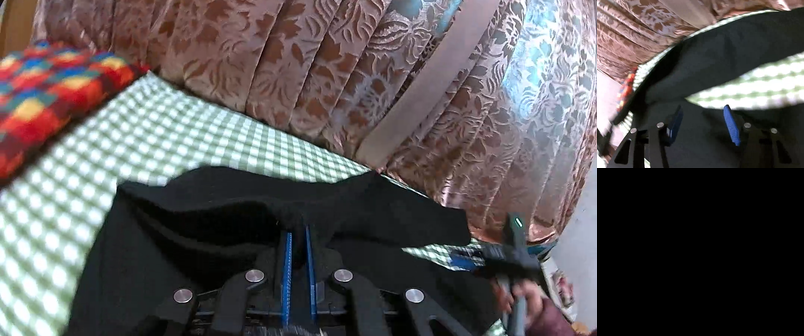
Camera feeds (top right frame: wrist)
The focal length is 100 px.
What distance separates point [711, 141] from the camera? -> about 137 millimeters
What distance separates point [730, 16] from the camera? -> about 264 millimeters
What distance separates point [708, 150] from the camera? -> about 128 millimeters
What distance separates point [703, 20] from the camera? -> about 299 millimeters
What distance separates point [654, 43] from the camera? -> about 410 millimeters
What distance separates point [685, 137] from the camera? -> about 157 millimeters
